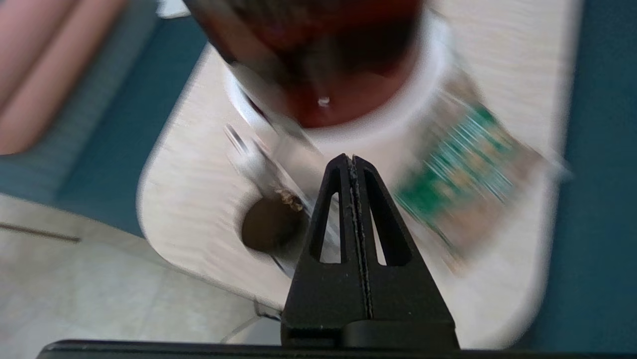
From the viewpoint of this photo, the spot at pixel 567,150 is 0.463 m away.
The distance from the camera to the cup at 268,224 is 0.331 m.
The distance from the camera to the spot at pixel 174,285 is 1.335 m.
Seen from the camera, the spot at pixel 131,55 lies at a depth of 1.155 m.
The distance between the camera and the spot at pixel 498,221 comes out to 0.386 m.
